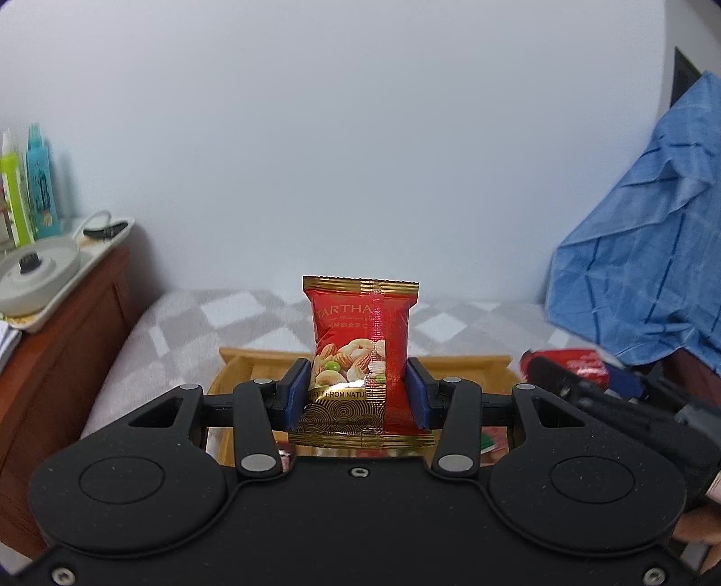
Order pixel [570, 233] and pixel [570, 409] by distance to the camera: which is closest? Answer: Should be pixel [570, 409].
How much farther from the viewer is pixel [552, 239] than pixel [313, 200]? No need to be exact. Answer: Pixel [552, 239] sits 85 mm further back.
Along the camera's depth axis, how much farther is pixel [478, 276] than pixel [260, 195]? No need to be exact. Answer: Pixel [478, 276] is 128 mm farther back.
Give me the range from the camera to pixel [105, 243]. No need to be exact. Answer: Estimated at 402 mm.
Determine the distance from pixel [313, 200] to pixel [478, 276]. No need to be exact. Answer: The distance is about 351 mm.
